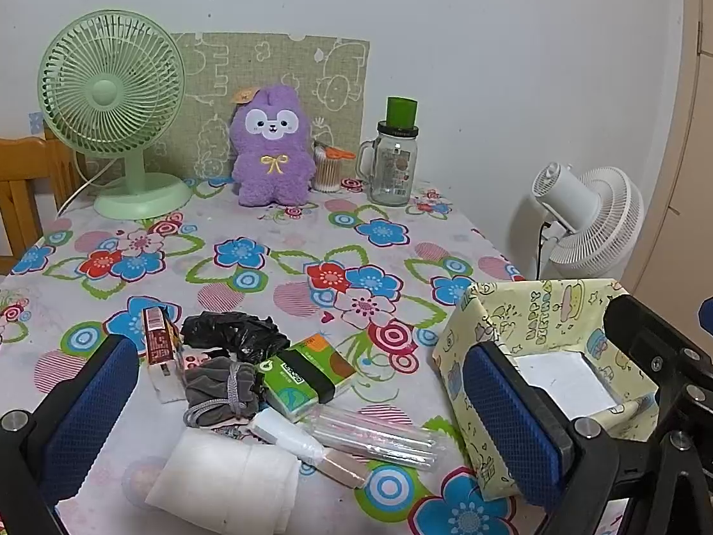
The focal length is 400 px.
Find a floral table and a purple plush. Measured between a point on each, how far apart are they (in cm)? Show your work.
Floral table: pixel (268, 264), depth: about 49.3 cm
Purple plush: pixel (271, 146), depth: about 63.4 cm
Difference across the image: about 17.7 cm
Depth difference = 63.4 - 49.3 = 14.1 cm
Straight-line distance = sqrt(difference across the image^2 + depth difference^2) = sqrt(17.7^2 + 14.1^2) = 22.6 cm
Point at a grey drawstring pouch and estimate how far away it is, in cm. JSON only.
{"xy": [221, 386], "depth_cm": 26.8}
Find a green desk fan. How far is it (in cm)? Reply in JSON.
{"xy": [116, 112], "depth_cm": 47.1}
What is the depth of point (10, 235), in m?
0.72
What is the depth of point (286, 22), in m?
0.65
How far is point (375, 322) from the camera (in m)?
0.41
